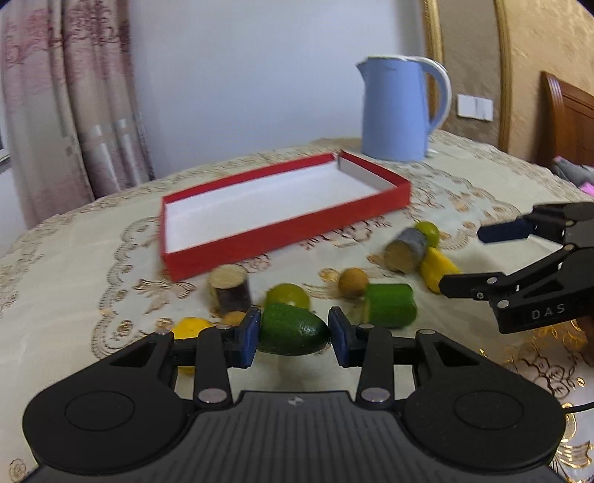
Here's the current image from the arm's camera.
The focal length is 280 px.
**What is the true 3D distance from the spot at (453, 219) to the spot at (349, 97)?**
Approximately 93.7cm

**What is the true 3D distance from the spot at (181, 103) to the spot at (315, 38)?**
Approximately 66.0cm

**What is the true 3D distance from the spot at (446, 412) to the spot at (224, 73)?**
Approximately 129.1cm

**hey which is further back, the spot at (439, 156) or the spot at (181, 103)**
The spot at (181, 103)

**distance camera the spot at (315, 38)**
Approximately 90.1cm

